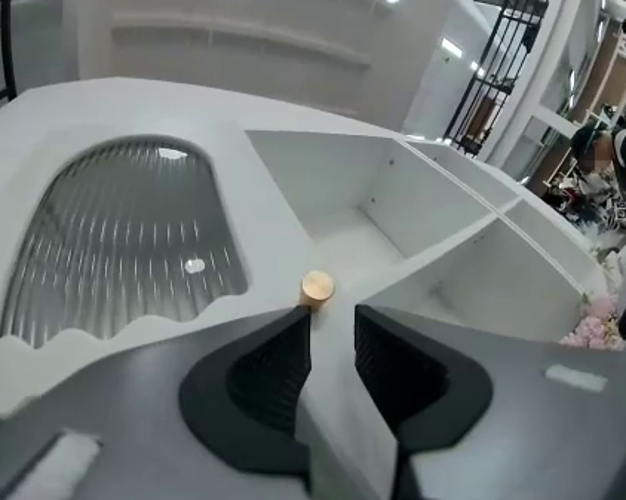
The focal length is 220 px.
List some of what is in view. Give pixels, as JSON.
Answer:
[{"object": "door", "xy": [119, 236]}]

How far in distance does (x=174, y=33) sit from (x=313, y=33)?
7.860 ft

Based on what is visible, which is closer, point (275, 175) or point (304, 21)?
point (275, 175)

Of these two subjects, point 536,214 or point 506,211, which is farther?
point 536,214

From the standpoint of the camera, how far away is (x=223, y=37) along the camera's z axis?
247.2 centimetres

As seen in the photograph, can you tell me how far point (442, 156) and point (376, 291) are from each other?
68.8cm

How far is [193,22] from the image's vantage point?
83.64 inches

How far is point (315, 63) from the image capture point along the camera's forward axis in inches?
130.23

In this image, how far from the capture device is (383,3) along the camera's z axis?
2.508 m

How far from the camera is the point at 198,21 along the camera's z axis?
2129mm

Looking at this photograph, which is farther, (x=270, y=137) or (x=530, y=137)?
(x=530, y=137)

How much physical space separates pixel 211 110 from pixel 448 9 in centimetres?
519.1

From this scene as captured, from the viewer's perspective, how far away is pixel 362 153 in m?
0.485

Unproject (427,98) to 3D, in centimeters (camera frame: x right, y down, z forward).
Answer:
(267.5, -342.4, 399.8)

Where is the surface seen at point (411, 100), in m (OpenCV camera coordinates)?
(2.166, -3.221, 3.887)

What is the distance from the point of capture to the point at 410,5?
243.6 cm

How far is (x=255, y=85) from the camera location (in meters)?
3.329

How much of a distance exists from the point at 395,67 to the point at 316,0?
2.111m
